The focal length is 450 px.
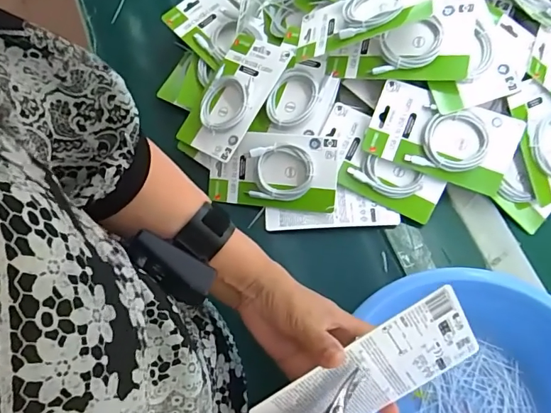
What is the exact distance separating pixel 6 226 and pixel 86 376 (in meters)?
0.069

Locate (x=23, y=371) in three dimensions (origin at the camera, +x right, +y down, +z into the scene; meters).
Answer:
(-0.094, 0.062, 0.169)

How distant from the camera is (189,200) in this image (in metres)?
0.383

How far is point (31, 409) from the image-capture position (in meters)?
0.168

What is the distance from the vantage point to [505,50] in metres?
0.603

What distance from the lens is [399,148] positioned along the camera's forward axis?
1.974 ft

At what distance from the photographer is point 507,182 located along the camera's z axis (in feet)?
1.999

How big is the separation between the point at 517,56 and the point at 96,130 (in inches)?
21.70

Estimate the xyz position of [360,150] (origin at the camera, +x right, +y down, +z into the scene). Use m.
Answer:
(0.116, -0.077, 0.620)

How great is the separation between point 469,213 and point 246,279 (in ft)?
1.247

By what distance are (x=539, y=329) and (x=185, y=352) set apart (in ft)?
1.400

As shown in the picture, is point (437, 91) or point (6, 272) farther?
point (437, 91)

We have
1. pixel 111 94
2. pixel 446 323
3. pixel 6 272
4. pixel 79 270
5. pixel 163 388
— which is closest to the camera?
pixel 6 272

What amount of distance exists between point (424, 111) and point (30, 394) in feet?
1.801

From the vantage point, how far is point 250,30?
69.0 centimetres

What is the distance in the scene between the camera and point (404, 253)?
24.14 inches

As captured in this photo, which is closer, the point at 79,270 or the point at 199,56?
the point at 79,270

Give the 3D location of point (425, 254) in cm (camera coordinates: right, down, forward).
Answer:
(20.1, 6.4, 60.7)

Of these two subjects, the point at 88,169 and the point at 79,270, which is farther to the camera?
the point at 88,169

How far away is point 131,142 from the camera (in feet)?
1.094

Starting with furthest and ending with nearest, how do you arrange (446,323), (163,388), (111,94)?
(446,323) > (111,94) > (163,388)

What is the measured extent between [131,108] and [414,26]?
1.343ft

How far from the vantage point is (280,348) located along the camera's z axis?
1.308 feet
